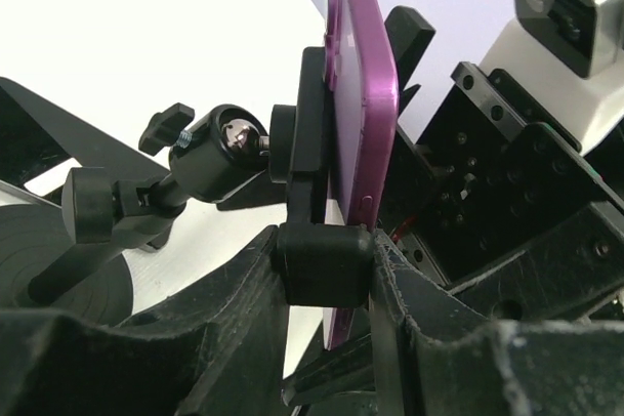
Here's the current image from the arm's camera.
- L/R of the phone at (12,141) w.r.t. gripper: Left.
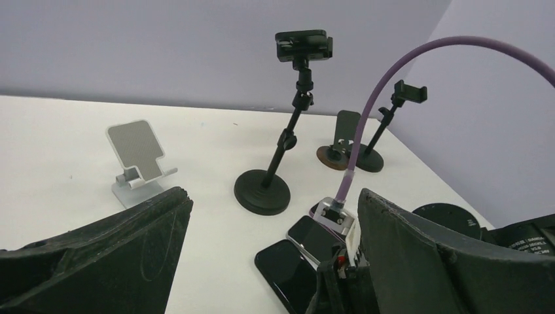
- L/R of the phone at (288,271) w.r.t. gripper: Right.
